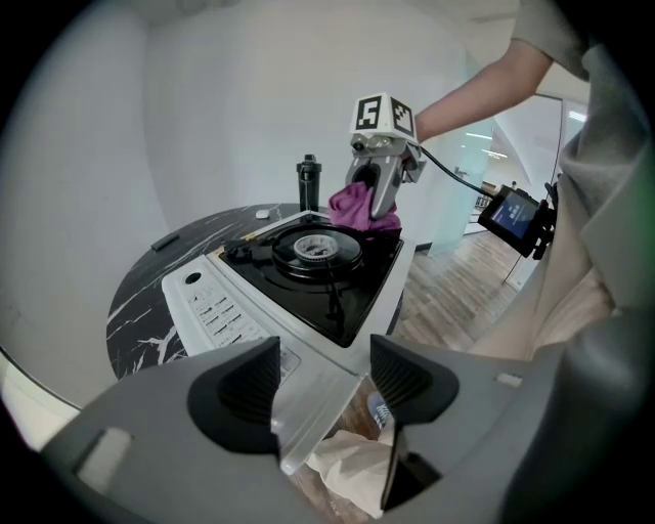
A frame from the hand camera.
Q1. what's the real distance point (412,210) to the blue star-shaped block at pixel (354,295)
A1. I'd need a view that shows the blue star-shaped block, and this one doesn't.

Q2. How far is the portable stove at pixel (298,282) from me, looking through this camera?
A2. 16 cm or so.

